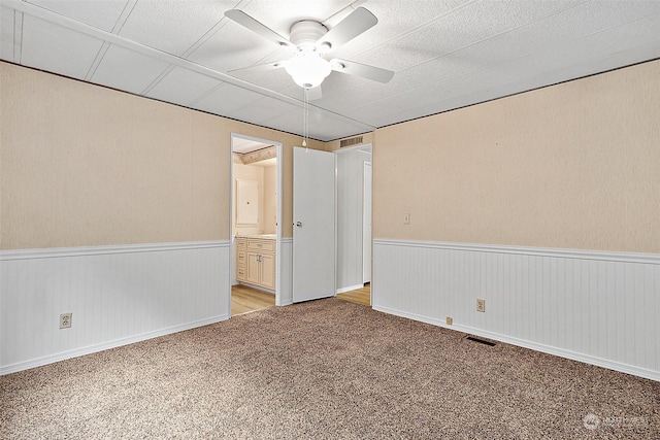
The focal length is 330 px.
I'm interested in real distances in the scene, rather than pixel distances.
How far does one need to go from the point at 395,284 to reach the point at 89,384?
300 cm

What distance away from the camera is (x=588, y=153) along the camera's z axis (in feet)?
8.65

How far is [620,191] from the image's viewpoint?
2496 mm

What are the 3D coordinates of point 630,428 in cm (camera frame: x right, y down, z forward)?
(164, 114, 179)

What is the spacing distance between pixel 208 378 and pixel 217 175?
6.98 ft

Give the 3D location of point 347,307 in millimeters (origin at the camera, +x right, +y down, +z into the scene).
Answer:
(218, 1125, 4211)

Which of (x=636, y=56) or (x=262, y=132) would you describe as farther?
(x=262, y=132)

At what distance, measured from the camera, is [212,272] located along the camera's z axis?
360cm

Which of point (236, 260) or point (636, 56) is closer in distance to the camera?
point (636, 56)

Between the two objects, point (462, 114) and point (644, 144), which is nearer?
point (644, 144)

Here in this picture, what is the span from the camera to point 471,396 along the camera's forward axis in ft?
6.94

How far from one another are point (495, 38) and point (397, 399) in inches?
93.0

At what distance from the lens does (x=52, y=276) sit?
2.60 meters

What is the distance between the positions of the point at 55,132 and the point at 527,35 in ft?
11.5

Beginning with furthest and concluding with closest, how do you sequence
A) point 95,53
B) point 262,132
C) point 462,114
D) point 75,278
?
1. point 262,132
2. point 462,114
3. point 75,278
4. point 95,53

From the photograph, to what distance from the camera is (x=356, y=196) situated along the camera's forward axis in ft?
17.5

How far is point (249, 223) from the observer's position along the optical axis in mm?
5797

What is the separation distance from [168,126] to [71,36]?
3.97 feet

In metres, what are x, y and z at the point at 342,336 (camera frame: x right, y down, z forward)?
(0.12, 1.13, 3.18)

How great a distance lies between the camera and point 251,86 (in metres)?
2.83

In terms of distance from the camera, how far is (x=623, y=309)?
8.13 feet

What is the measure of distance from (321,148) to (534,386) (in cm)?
375

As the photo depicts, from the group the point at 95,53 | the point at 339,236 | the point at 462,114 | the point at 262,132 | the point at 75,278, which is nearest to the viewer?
the point at 95,53
